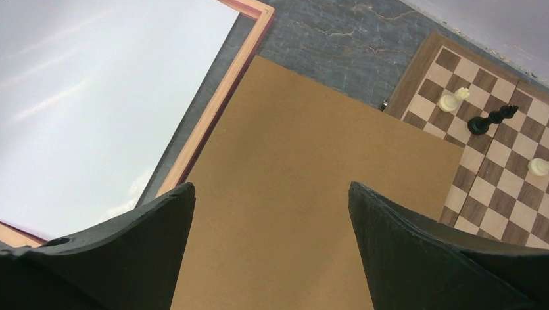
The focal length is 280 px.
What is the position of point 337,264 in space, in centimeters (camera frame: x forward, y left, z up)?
(33.8, -7.5, -13.1)

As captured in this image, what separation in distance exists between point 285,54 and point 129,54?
22.8cm

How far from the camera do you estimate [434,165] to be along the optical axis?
0.362m

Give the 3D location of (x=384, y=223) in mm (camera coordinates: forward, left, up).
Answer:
(101, -39, -24)

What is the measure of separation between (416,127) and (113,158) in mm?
409

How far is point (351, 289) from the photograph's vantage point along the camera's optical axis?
0.333 meters

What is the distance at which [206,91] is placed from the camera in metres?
0.405

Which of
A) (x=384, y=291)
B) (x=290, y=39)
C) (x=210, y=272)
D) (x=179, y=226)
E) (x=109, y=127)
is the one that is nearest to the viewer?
(x=384, y=291)

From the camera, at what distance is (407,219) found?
0.092 metres

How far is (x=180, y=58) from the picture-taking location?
16.36 inches

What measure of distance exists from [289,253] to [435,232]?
27.8 centimetres

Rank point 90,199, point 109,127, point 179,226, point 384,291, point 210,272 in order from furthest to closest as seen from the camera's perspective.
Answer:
point 109,127
point 90,199
point 210,272
point 179,226
point 384,291

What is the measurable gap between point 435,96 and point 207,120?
319mm

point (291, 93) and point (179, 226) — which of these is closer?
point (179, 226)

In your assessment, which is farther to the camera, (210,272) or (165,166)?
(165,166)

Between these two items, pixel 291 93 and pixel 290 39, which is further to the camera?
pixel 290 39

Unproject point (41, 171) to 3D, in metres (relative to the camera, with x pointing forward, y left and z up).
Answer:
(0.362, 0.302, -0.022)

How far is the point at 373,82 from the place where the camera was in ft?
1.398

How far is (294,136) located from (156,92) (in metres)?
0.205

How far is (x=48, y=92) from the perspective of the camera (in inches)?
15.36

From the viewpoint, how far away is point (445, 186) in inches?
14.03

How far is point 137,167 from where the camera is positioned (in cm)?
37.2

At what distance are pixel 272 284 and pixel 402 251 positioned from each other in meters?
0.277
